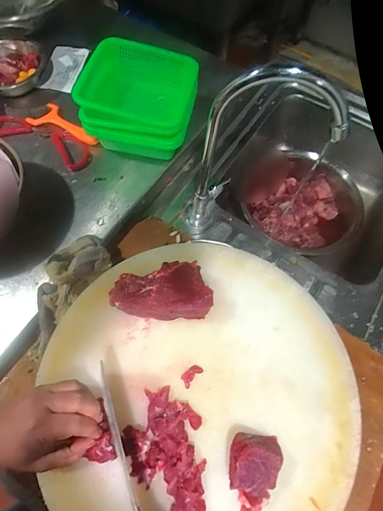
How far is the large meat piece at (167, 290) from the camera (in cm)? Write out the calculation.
Edges: (108, 296), (213, 292)
Actual span ≈ 14.4 cm
Span in pixels = sqrt((213 - 108)^2 + (296 - 292)^2) = 105 px
Focal length ≈ 310 px
Depth = focal length * actual span / span in pixels = 310 * 14.4 / 105 = 42.5 cm
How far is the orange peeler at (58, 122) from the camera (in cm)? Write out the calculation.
Edges: (25, 118), (98, 143)
Actual span ≈ 14.8 cm
Span in pixels = sqrt((98 - 25)^2 + (143 - 118)^2) = 77 px
Depth = focal length * actual span / span in pixels = 310 * 14.8 / 77 = 59.6 cm
